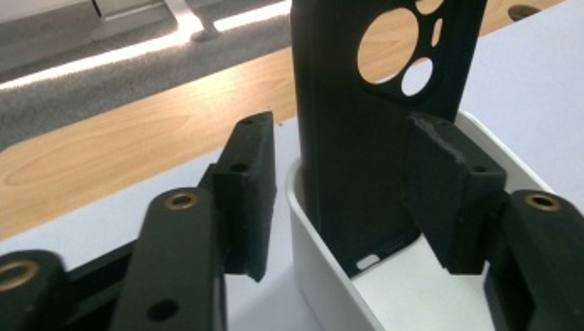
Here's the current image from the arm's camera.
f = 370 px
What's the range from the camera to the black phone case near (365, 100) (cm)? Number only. 13.8
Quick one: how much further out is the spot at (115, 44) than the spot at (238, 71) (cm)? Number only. 102.8
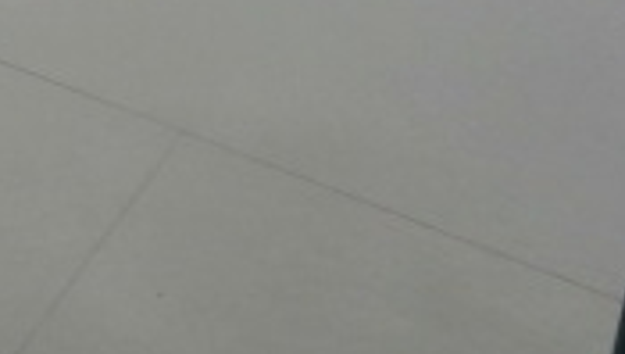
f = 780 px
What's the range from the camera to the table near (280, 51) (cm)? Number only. 25.9
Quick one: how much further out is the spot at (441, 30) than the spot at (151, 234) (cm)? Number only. 5.2
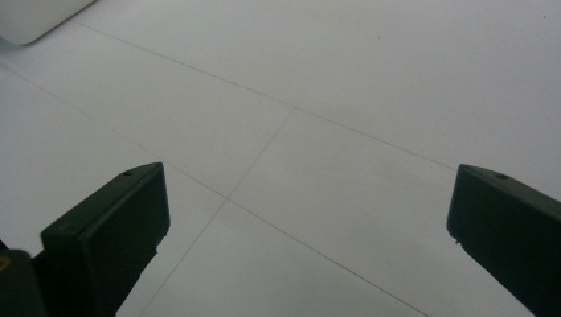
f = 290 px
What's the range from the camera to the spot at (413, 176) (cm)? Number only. 19.2
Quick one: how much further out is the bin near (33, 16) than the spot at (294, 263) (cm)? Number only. 15.0
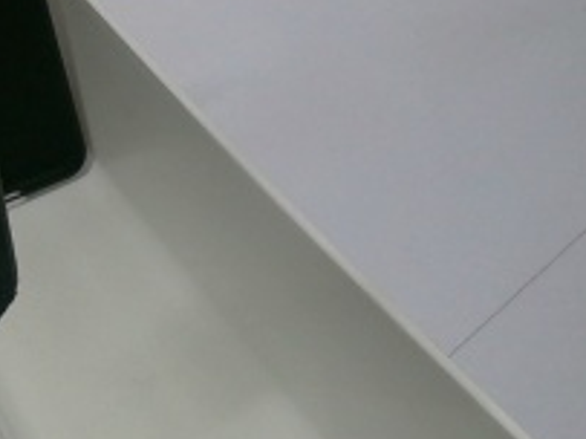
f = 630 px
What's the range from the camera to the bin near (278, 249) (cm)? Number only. 19.0
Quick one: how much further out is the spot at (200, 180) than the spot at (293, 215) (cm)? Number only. 3.6
